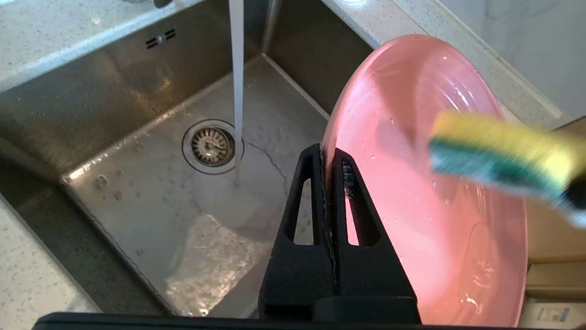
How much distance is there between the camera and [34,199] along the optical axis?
35.5cm

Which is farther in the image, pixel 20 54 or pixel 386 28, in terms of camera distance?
pixel 386 28

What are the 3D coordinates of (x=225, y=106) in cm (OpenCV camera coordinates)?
(-14.0, -12.0, 60.1)

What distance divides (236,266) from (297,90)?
385mm

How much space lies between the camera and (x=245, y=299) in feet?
1.579

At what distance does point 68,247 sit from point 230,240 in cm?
23.6

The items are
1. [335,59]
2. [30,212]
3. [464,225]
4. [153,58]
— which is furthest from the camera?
[335,59]

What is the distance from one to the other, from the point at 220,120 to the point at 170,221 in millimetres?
212

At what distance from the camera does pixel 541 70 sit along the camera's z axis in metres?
0.425

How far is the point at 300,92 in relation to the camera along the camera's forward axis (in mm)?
661

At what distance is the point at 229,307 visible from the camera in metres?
0.471

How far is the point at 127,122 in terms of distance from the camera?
0.494m

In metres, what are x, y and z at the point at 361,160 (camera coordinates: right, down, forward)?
(0.042, -0.004, 0.191)

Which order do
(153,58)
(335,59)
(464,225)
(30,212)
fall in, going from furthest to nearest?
(335,59) → (153,58) → (30,212) → (464,225)

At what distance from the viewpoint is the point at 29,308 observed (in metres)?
0.247

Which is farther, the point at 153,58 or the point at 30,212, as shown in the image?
the point at 153,58

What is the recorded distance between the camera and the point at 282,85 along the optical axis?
65.7cm

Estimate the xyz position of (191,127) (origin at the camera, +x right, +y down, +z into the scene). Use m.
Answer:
(-0.196, -0.072, 0.565)

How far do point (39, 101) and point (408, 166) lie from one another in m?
0.417

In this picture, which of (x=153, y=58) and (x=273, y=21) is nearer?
(x=153, y=58)

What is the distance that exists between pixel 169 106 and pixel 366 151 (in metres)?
0.466

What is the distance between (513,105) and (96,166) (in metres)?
0.664

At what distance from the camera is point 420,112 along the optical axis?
22.0cm
